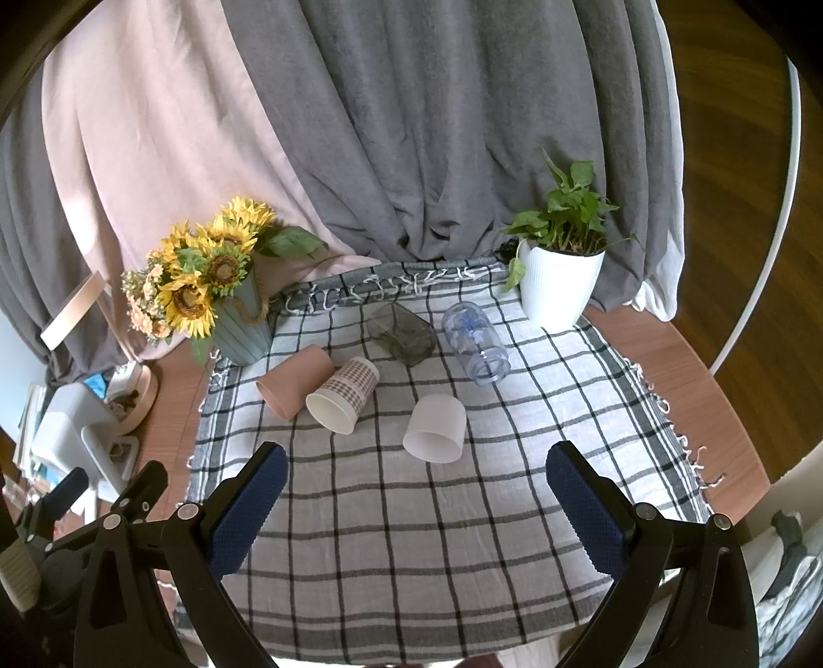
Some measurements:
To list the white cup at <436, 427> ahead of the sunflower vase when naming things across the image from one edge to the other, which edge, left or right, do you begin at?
Right
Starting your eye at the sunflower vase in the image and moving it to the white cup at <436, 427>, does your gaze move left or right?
Right
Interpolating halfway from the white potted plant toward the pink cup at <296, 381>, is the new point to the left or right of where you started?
Left
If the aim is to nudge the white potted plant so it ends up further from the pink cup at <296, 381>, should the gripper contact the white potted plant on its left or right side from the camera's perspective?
Left
